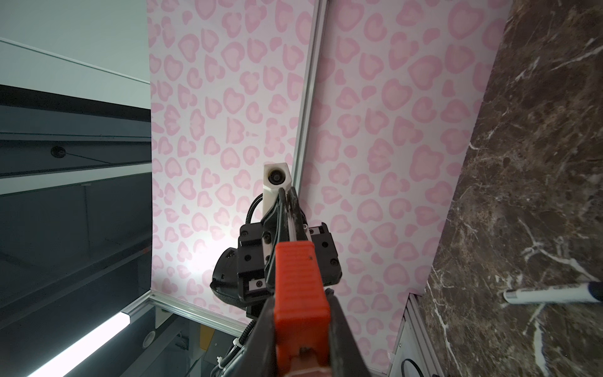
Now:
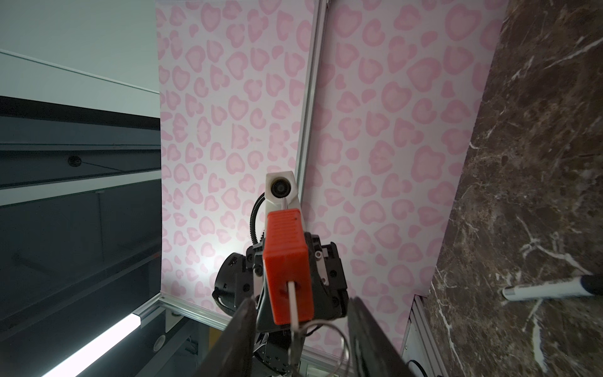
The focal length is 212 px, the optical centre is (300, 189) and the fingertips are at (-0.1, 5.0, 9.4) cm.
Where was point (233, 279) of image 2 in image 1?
[231, 272]
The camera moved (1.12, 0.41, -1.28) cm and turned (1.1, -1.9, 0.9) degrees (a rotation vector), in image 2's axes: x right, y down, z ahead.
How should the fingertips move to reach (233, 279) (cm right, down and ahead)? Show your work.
Match in image 1: (231, 272)
Lens distortion: small
Without the rotation = (231, 272) rotated by (-1.1, 1.9, -0.9) degrees = (240, 277)
Shift in x = 240 - 233 = 7 px, too small to triangulate
Estimated depth ~ 26.3 cm
Right of the camera ~ -8.3 cm
Down from the camera ~ 10.5 cm
Offset = (right, down, depth) - fingertips = (-8.3, 10.5, 26.3) - (-0.1, 5.0, 9.4) = (-8.2, 5.5, 16.9) cm
Between the fingers? no
